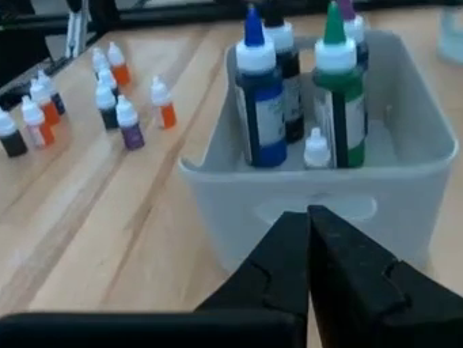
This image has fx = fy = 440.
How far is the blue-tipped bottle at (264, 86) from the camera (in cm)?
30.2
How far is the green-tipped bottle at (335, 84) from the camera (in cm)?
29.7
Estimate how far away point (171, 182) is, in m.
0.351
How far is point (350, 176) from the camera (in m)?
0.199
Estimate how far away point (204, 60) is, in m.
0.569
